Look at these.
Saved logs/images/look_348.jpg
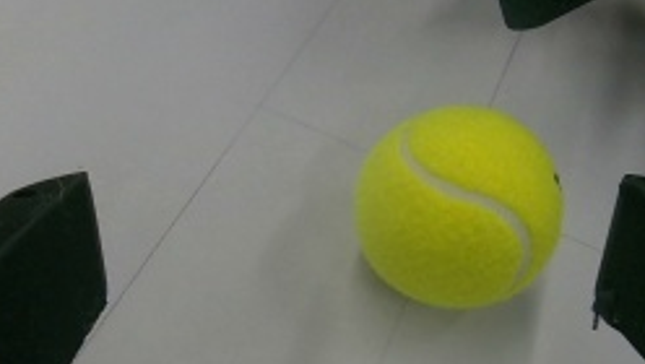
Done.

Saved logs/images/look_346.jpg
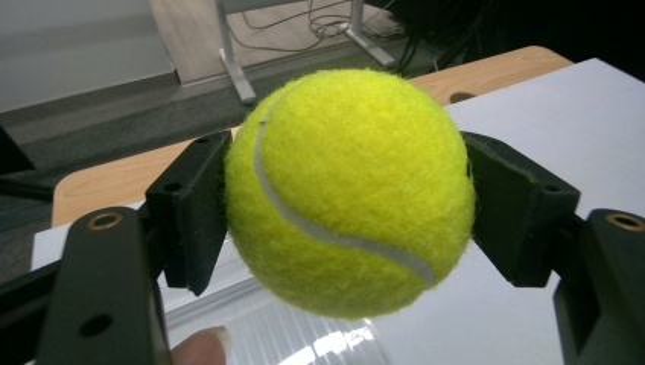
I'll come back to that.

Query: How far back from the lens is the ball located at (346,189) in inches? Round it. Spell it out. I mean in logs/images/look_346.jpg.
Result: Three inches
